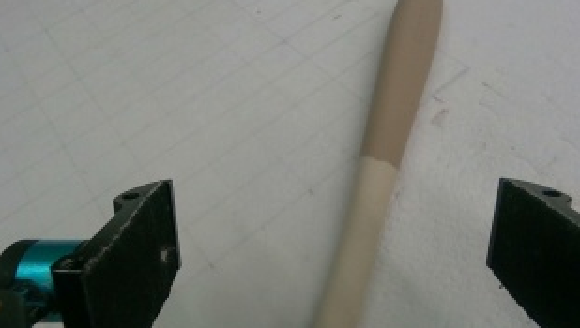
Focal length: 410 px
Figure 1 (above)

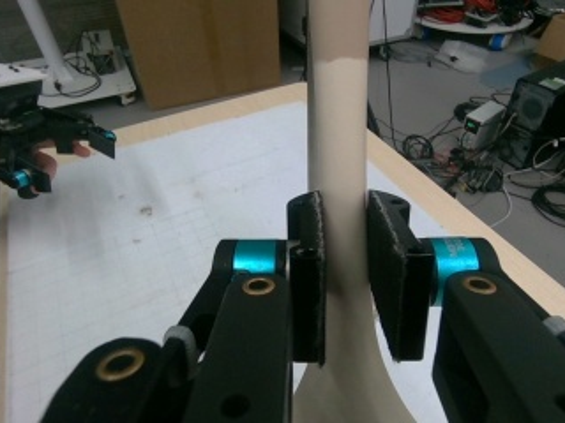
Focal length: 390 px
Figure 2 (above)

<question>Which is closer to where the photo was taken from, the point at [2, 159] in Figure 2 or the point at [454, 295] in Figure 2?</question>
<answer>The point at [454, 295] in Figure 2</answer>
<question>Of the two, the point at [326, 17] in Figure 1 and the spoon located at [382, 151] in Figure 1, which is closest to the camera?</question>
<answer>The spoon located at [382, 151] in Figure 1</answer>
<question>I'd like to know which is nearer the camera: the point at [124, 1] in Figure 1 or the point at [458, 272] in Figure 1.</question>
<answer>The point at [458, 272] in Figure 1</answer>
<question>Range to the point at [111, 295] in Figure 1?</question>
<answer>2.7 inches</answer>
